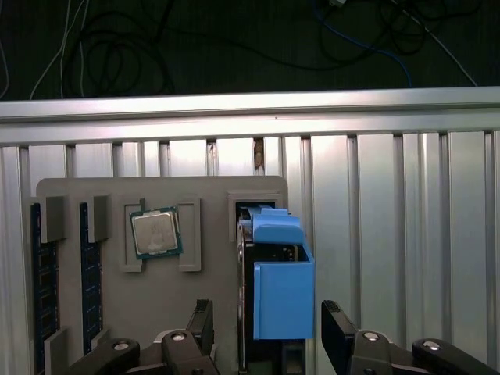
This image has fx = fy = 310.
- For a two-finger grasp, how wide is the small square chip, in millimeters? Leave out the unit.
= 36
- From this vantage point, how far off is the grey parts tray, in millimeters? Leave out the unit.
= 256
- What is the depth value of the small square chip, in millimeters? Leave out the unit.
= 242
